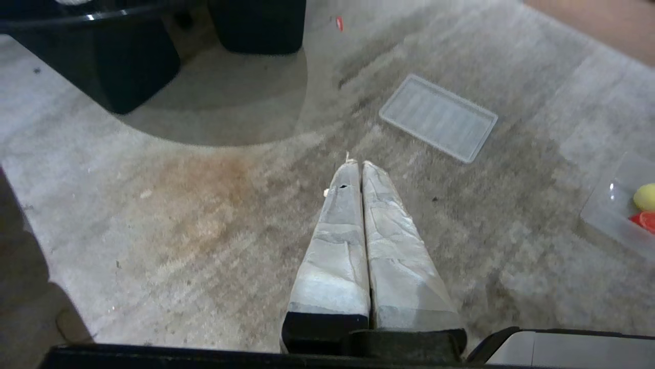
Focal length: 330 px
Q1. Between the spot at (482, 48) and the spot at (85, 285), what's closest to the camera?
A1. spot at (85, 285)

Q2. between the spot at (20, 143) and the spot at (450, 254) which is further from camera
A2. spot at (20, 143)

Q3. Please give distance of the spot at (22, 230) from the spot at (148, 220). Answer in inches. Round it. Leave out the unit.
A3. 11

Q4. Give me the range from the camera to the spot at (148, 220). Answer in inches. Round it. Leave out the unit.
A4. 30

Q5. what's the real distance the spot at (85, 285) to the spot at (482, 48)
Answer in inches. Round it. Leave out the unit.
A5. 48

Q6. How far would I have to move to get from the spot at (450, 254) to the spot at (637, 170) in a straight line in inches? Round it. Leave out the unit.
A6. 19

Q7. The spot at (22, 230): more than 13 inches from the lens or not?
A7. yes

